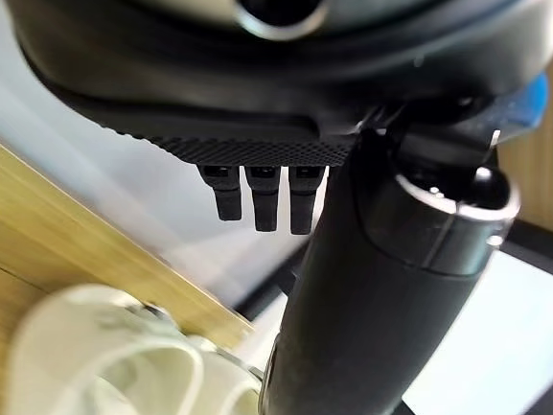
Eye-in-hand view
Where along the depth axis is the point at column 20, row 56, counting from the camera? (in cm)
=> 22.5 cm
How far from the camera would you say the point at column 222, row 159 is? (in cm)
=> 9.2 cm
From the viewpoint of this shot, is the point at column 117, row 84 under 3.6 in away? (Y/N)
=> Y
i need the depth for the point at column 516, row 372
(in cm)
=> 19.6 cm
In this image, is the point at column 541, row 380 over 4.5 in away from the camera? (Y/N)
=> Y
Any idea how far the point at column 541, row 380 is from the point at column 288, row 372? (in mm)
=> 216 mm
